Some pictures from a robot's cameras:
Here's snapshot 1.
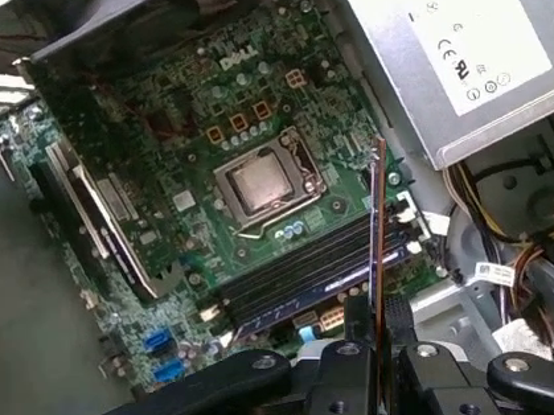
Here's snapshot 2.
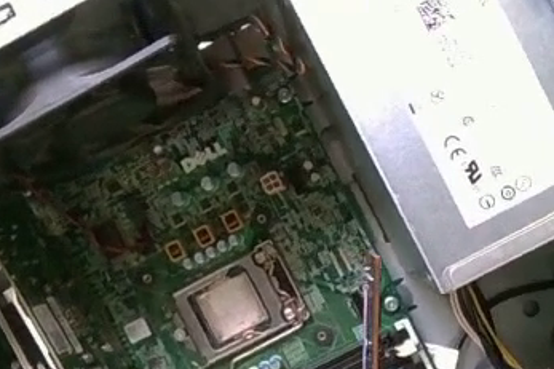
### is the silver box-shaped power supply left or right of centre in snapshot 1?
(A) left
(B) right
(B) right

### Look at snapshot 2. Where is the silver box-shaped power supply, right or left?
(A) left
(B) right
(B) right

